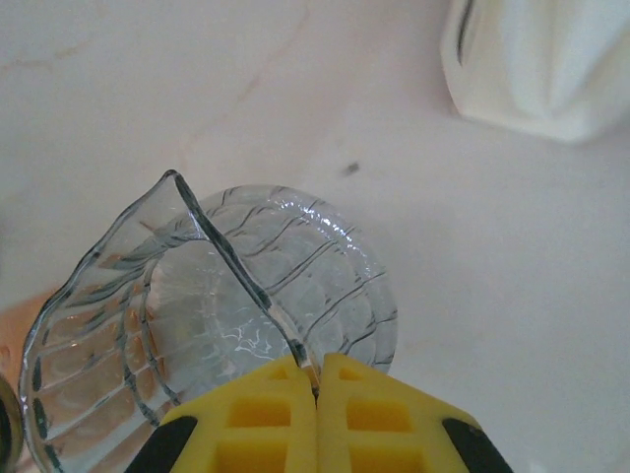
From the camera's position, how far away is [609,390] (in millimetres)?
174

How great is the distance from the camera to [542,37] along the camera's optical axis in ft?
0.521

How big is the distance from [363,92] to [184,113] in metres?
0.107

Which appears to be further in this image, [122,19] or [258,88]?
[122,19]

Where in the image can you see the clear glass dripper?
[212,315]

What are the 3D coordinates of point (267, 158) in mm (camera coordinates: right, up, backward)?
(-26, 44, -216)

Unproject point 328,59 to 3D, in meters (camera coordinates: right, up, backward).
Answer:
(0.008, 0.094, -0.206)

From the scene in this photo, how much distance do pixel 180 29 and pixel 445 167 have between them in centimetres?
17.4

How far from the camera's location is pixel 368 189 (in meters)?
0.201

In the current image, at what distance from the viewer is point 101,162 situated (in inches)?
9.70

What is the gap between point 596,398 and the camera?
0.175 m

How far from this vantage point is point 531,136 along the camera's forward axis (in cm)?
18.0

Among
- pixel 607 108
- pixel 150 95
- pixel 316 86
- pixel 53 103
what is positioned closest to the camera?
pixel 607 108

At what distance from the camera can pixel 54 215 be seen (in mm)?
258

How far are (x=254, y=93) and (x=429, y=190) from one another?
0.363 feet

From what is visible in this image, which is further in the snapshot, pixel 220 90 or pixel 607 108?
pixel 220 90

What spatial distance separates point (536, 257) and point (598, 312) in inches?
1.39

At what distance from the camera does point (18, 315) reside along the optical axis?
268 mm
